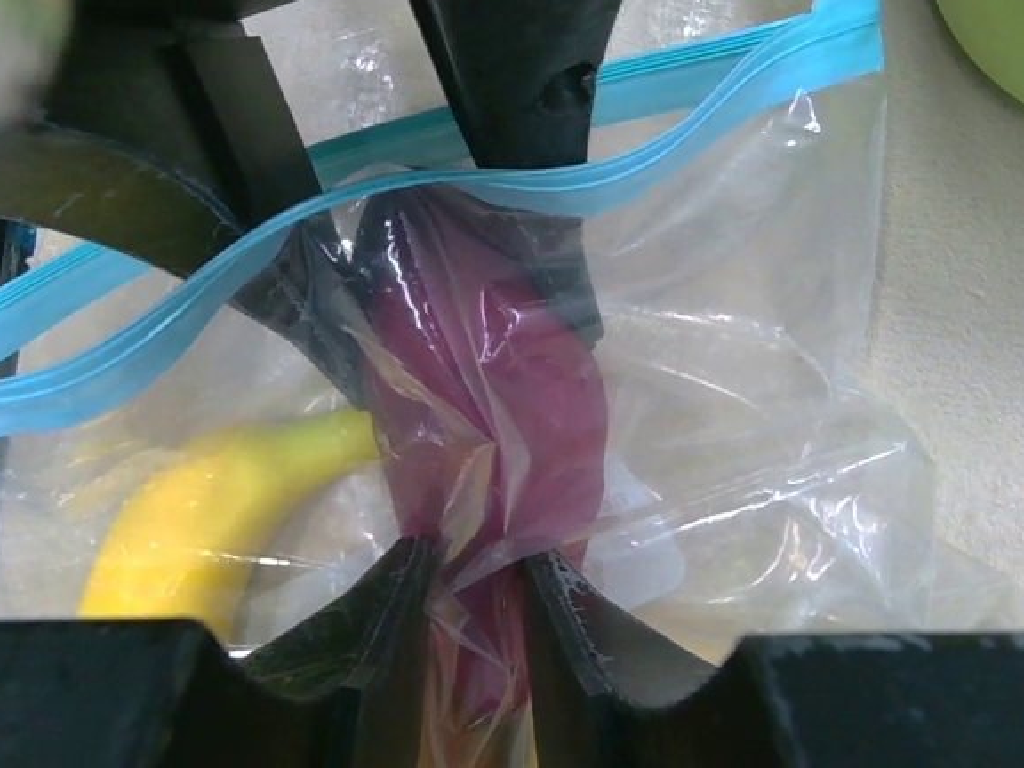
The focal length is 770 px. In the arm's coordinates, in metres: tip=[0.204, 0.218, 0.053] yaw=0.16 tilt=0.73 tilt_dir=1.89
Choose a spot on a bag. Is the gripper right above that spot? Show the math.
Bag: pixel (639, 429)
Where the gripper would land: (476, 541)
Error right in the image ≈ 0.033 m
Error up in the image ≈ 0.016 m
Image right, in the arm's axes = (cos(yaw), sin(yaw)) = (cos(0.16), sin(0.16)) = (0.987, 0.159)
Image up, in the arm's axes = (-sin(yaw), cos(yaw)) = (-0.159, 0.987)
Move = error right · image right + error up · image up = 0.033 · (0.987, 0.159) + 0.016 · (-0.159, 0.987) = (0.030, 0.021) m
New position = tip + move = (0.204, 0.218) + (0.030, 0.021) = (0.234, 0.239) m
Distance to move = √(0.030² + 0.021²) = 0.037 m
Lined up (within 0.02 m)? 0.037 ≥ 0.02, so no
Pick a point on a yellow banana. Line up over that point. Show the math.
Yellow banana: pixel (200, 520)
Where the gripper would land: (476, 541)
Error right in the image ≈ -0.072 m
Error up in the image ≈ -0.006 m (as if seen from straight overhead; perspective puts the point's pixel above the landing spot)
Image right, in the arm's axes = (cos(yaw), sin(yaw)) = (cos(0.16), sin(0.16)) = (0.987, 0.159)
Image up, in the arm's axes = (-sin(yaw), cos(yaw)) = (-0.159, 0.987)
Move = error right · image right + error up · image up = -0.072 · (0.987, 0.159) + (-0.006) · (-0.159, 0.987) = (-0.070, -0.017) m
New position = tip + move = (0.204, 0.218) + (-0.070, -0.017) = (0.134, 0.201) m
Distance to move = √((-0.070)² + (-0.017)²) = 0.072 m
Lined up to begin with (within 0.02 m)? 0.072 ≥ 0.02, so no
